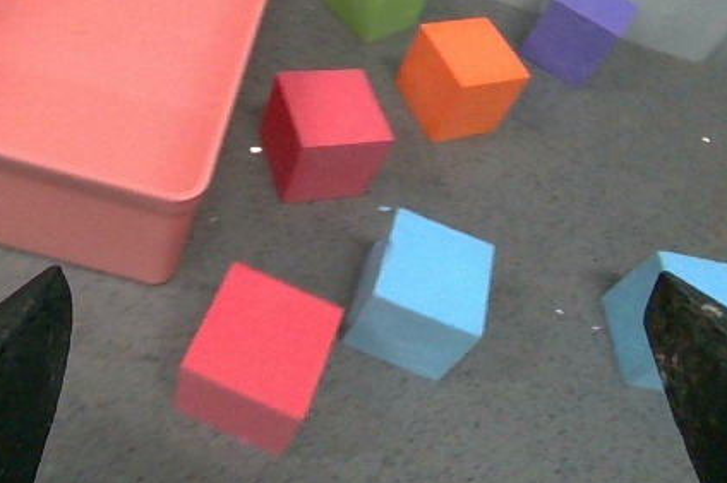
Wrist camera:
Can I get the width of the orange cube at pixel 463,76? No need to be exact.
8 cm
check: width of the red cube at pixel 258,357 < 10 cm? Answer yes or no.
Yes
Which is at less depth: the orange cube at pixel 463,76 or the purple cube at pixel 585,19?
The orange cube
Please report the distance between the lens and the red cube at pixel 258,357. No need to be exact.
31 cm
